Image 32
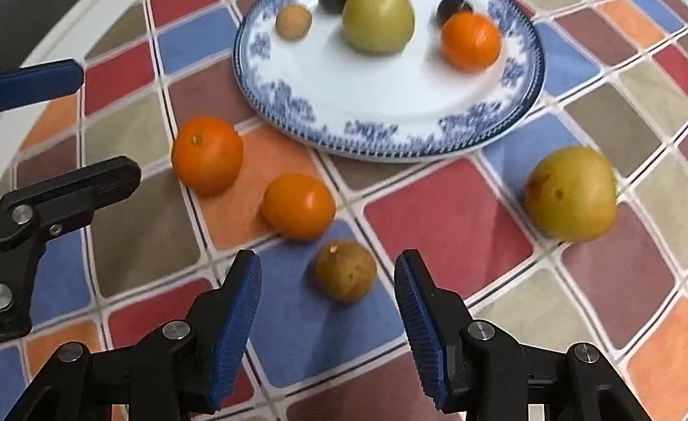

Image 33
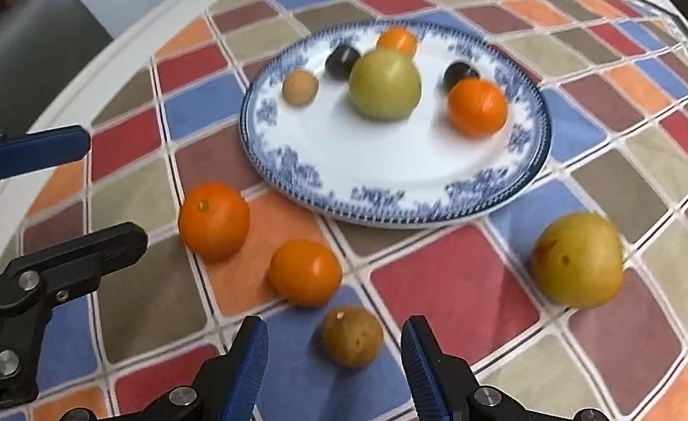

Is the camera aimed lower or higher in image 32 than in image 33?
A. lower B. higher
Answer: A.
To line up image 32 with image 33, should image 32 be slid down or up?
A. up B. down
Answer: B.
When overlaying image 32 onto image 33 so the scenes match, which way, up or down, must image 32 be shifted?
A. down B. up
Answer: A.
